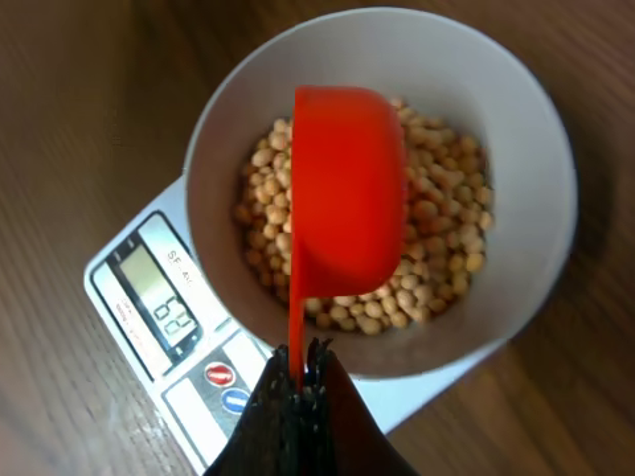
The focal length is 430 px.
Prompt: Could you work out the distance between the point at [353, 447] and the scoop near [349, 185]?
Response: 0.061 m

Prompt: Can you estimate how far the point at [19, 169] is from the beans near [442, 265]?
Response: 0.255 m

Prompt: The beans near [442, 265] is how far from the camera?
Response: 0.162 m

Prompt: Compare the depth of the point at [181, 436] and the scoop near [349, 185]. Which is farther?
Response: the point at [181, 436]

Prompt: Tell me the distance between the point at [241, 169] and the point at [102, 143].
Response: 0.131 m

Prompt: How far does the point at [181, 436] sit from the point at [300, 263]?
Response: 0.145 m

